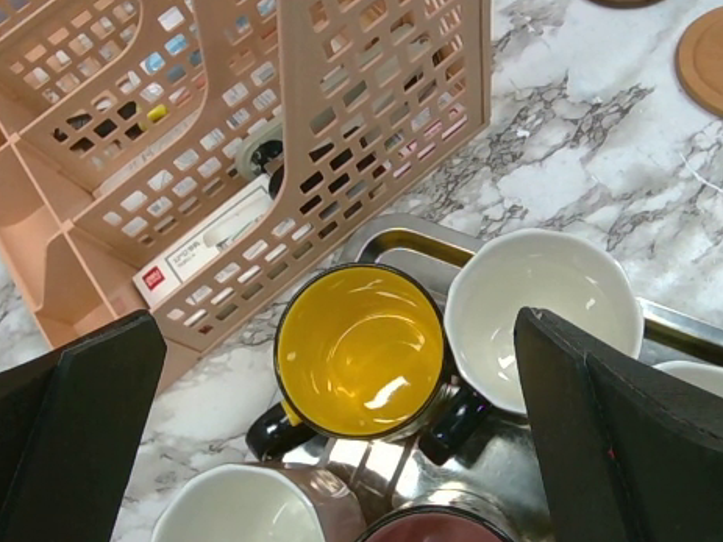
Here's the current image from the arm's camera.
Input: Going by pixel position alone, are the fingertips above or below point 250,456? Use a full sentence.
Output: In the photo, the fingertips are above point 250,456.
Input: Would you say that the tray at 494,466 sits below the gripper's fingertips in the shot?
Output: Yes.
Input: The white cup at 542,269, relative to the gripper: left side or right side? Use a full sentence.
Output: With respect to the fingers, the white cup at 542,269 is located on the right.
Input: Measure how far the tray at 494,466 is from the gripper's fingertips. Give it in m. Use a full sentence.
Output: The Euclidean distance from the gripper fingertips to the tray at 494,466 is 0.244 m.
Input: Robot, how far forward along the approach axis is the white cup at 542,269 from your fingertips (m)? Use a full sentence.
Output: Measured along the approach axis, the fingertips are short of the white cup at 542,269 by 0.091 m.
